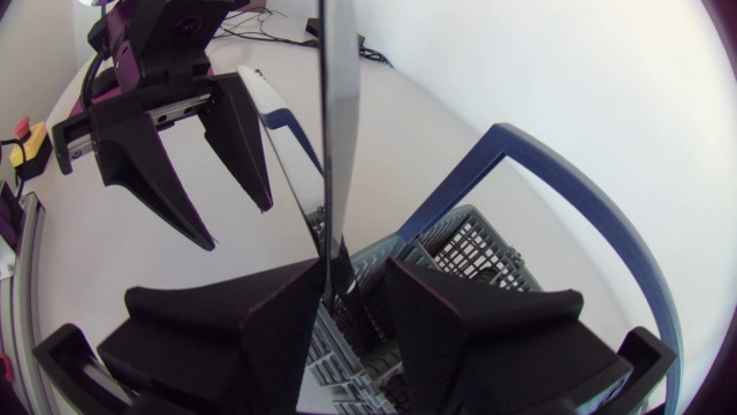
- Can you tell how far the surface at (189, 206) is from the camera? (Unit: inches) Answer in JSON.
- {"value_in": 4.2}
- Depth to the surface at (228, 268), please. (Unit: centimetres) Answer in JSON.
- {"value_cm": 22.2}
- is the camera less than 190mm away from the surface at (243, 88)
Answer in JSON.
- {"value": true}
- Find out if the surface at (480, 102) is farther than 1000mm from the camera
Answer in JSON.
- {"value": false}
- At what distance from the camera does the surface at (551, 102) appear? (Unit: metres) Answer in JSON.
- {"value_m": 0.444}
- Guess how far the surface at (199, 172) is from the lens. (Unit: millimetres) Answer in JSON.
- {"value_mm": 285}
